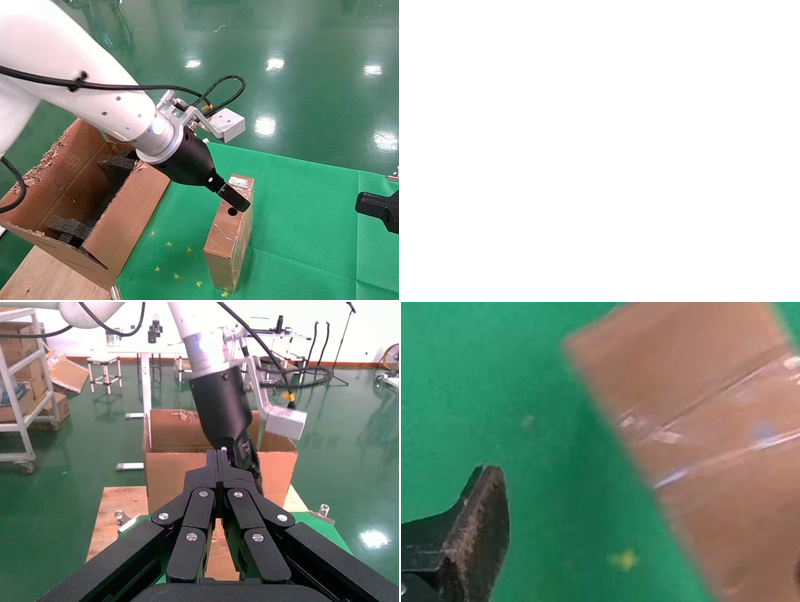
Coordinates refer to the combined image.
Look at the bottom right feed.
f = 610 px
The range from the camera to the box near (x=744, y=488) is 174 millimeters.
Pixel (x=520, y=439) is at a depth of 270 millimeters.
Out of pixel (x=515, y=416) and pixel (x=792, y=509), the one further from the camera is pixel (x=515, y=416).
